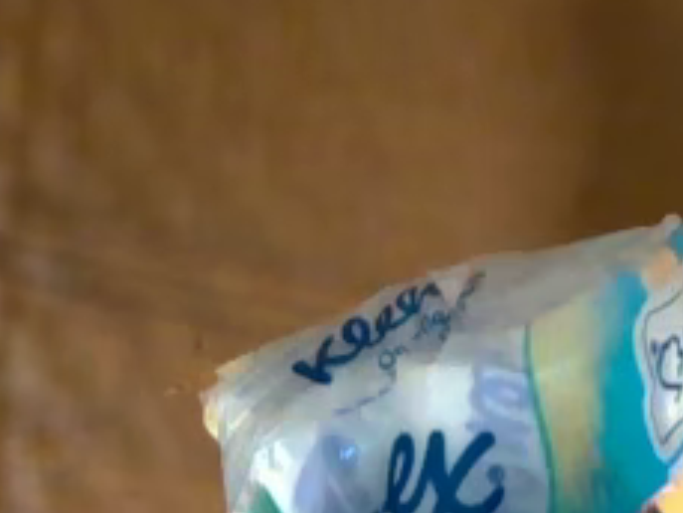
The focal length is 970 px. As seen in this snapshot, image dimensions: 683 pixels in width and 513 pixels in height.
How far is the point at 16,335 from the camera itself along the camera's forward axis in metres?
0.36

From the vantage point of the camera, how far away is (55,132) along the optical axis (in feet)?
1.13

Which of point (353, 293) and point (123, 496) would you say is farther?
point (123, 496)

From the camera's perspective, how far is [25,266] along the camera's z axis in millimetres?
354

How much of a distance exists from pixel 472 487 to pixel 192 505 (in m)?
0.30

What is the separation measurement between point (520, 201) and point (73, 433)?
6.98 inches

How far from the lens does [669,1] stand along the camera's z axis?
0.31 metres

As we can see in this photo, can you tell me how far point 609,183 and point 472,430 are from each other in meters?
0.27

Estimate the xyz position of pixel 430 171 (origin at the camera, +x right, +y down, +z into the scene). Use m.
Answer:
(0.032, -0.029, 0.330)

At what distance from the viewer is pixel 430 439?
7.3cm

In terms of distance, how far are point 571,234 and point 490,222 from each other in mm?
28

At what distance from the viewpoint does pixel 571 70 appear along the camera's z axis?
318 millimetres

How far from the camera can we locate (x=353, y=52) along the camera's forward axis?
32.7cm

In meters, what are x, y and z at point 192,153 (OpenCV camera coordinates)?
(-0.049, -0.036, 0.340)

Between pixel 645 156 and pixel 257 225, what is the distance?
13.5 centimetres

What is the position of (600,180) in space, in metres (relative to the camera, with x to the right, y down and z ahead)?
(0.089, -0.026, 0.322)

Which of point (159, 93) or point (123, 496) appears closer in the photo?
point (159, 93)

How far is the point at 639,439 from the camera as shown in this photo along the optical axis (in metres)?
0.07

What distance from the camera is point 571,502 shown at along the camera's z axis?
0.235 ft
